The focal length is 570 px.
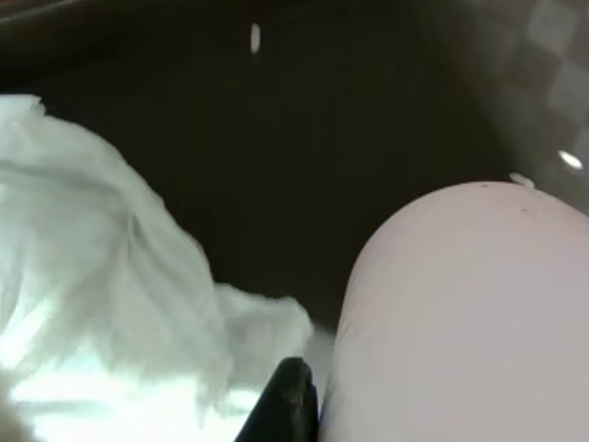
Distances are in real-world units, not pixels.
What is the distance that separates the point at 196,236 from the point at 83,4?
6.0 cm

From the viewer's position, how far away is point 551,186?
140mm

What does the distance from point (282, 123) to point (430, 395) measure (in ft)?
0.282

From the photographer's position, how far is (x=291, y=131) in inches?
5.33

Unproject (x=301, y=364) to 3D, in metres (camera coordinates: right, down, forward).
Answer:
(0.001, 0.022, 0.090)

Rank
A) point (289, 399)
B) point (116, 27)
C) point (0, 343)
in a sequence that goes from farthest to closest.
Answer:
point (116, 27) → point (0, 343) → point (289, 399)

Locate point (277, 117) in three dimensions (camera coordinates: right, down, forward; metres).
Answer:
(-0.004, -0.025, 0.135)

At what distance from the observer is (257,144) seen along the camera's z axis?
0.443 ft

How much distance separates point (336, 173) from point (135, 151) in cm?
4.7

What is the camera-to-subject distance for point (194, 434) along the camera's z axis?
0.388 feet

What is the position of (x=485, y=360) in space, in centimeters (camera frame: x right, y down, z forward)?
(2.1, 1.6, 6.3)

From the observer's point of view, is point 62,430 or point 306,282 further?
point 306,282

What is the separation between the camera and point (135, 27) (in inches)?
5.18

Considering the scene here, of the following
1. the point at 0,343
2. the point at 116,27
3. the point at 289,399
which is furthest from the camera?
the point at 116,27

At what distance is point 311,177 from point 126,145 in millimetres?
44

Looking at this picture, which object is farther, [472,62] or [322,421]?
[472,62]

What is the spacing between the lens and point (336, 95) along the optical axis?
13.5cm

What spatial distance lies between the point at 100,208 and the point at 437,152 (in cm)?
7.8

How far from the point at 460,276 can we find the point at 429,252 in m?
0.013

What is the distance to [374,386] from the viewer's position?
0.229 feet

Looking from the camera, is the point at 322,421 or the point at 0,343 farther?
the point at 0,343

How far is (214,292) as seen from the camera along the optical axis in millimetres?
112

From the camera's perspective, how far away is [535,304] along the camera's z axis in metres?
0.070
